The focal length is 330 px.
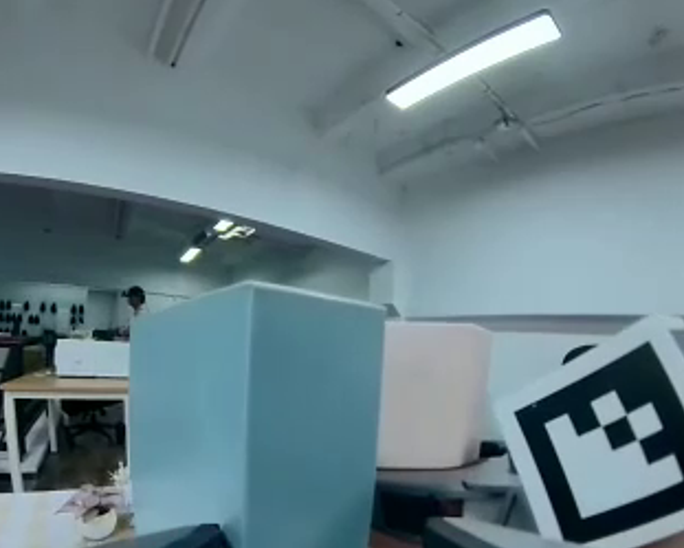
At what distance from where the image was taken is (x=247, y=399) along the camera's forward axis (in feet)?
0.281

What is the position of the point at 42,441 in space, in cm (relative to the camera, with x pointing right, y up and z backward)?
(-251.0, -125.2, -190.7)

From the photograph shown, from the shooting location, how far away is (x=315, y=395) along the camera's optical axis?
9.9 centimetres

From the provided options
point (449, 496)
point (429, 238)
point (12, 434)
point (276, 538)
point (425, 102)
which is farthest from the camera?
point (429, 238)

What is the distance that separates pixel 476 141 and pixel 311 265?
123.51 inches

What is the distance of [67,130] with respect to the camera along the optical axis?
200.3 centimetres

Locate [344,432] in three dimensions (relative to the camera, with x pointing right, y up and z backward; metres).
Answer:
(0.001, -0.053, -0.104)

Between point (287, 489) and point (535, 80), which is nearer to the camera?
point (287, 489)

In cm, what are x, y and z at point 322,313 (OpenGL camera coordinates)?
(-0.6, -1.3, -10.6)

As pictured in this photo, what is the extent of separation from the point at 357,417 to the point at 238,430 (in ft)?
0.140

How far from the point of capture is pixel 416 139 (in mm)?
3520

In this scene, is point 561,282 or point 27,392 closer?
point 27,392

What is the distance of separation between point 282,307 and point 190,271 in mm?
6499

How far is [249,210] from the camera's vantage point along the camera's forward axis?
285.1 centimetres

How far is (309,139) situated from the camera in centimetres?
336.8

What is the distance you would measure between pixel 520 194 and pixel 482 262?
28.04 inches

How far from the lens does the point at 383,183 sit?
3.941 metres

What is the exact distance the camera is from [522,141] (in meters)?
2.949

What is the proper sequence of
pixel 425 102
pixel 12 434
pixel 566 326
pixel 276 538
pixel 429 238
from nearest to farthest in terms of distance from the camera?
pixel 276 538
pixel 12 434
pixel 566 326
pixel 425 102
pixel 429 238

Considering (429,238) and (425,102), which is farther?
(429,238)

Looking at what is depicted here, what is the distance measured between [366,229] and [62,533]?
11.568ft

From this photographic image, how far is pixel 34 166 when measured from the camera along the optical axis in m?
1.836

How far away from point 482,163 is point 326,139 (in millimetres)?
1573
